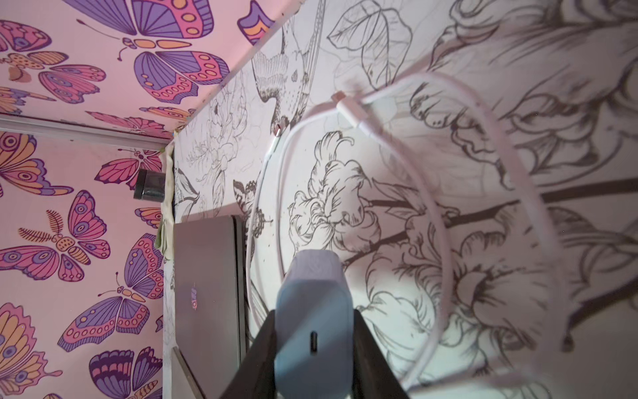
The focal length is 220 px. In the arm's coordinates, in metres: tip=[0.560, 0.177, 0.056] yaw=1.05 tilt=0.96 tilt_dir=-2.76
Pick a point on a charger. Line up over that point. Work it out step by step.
Charger: at (314, 304)
Spot straight below the gripper: (372, 299)
Offset right in the image ≈ 0.012 m (measured in the arm's xy plane; from this camera angle, the point appears left of the landing spot)
Offset up in the image ≈ 0.014 m (measured in the arm's xy plane; from this camera angle, the point appears below the landing spot)
Image right, in the arm's axes = (cos(yaw), sin(yaw)) = (cos(1.05), sin(1.05)) = (0.498, 0.867)
Image up, in the arm's axes = (-sin(yaw), cos(yaw)) = (-0.867, 0.498)
Move = offset right * image right + offset up * image up = 0.012 * (0.498, 0.867) + 0.014 * (-0.867, 0.498) = (-0.006, 0.017) m
Goal = tip + move = (0.560, 0.177) + (-0.006, 0.017) = (0.554, 0.194) m
Length of the move = sqrt((-0.006)^2 + 0.017^2) = 0.018 m
Lined up before moving (within 0.02 m)? 0.018 < 0.02, so yes
